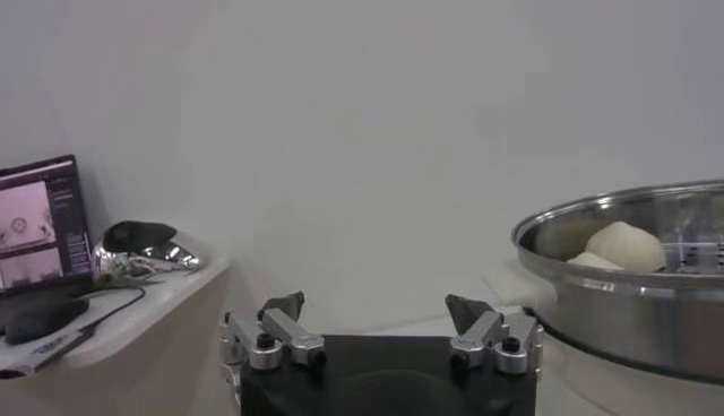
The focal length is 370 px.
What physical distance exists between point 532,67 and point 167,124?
66.9cm

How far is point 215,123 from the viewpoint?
0.691 metres

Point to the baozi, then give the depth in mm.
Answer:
(617, 244), 413 mm

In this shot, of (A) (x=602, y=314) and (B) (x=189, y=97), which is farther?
(B) (x=189, y=97)

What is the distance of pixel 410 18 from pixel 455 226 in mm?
377

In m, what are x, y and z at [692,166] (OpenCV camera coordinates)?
(0.579, -0.075, 0.647)

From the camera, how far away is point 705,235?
1.352ft

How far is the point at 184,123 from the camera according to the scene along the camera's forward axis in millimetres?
695

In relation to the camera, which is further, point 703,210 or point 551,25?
point 551,25

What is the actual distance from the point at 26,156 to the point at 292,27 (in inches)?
23.05

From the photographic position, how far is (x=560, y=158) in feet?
2.168

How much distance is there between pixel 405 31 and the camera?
0.645m

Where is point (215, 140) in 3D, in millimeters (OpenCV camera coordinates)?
(-278, -129, 696)

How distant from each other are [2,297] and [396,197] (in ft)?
2.588

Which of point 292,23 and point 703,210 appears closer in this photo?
point 703,210

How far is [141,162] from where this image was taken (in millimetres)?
711

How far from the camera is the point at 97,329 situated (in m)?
0.447

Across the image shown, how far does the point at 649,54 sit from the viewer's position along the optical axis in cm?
62.2
